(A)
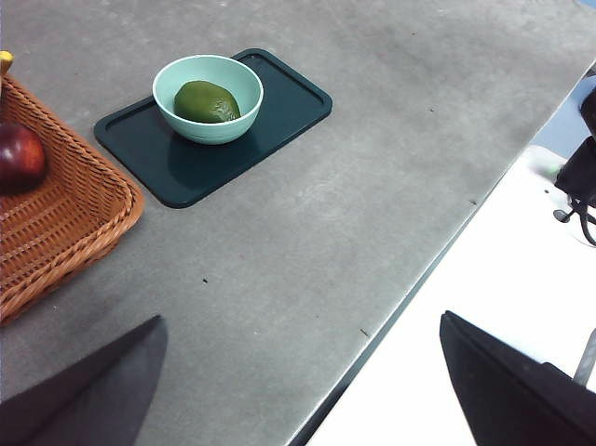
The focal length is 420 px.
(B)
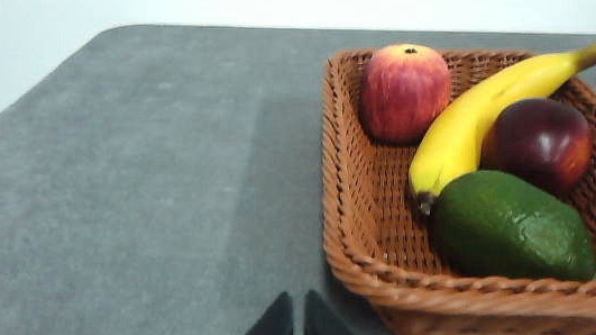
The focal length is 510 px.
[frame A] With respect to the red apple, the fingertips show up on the right side of the frame.
